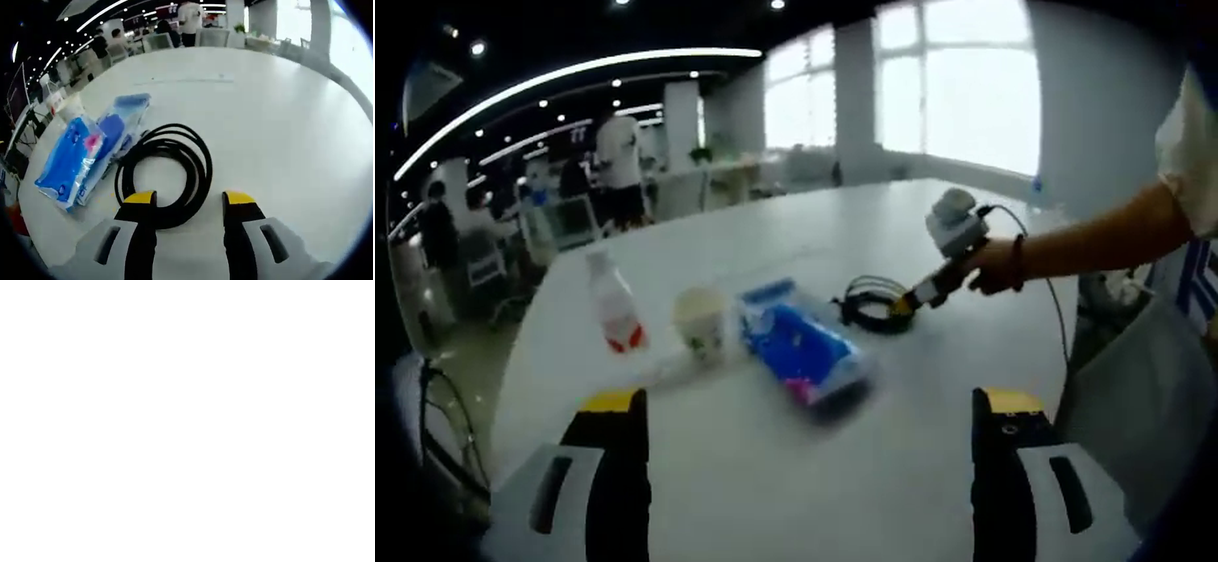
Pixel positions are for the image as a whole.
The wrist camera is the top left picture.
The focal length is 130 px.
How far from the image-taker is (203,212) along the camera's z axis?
10.9cm

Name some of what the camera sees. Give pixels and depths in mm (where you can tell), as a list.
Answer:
- table (282,115): 182 mm
- blue packet (69,157)
- cable coil (202,172)

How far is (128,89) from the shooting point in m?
0.310

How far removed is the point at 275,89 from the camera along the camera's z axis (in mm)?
244

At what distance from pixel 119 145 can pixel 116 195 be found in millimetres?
70

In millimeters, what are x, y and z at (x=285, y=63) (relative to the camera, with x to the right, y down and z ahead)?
(559, -434, 455)

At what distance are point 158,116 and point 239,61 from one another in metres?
0.409

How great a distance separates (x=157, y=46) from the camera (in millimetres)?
1684

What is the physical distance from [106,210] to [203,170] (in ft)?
0.413

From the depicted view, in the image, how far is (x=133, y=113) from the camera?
0.673ft

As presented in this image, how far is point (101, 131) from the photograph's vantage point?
0.166m

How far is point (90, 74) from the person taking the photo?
3.104 metres

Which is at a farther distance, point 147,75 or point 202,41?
point 202,41

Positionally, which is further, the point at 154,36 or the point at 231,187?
the point at 154,36

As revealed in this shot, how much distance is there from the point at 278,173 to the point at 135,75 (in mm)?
478

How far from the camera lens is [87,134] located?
0.157 m

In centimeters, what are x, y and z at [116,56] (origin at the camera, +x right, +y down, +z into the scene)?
(-145.5, -171.4, 191.3)

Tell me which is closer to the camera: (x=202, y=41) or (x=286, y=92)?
(x=286, y=92)
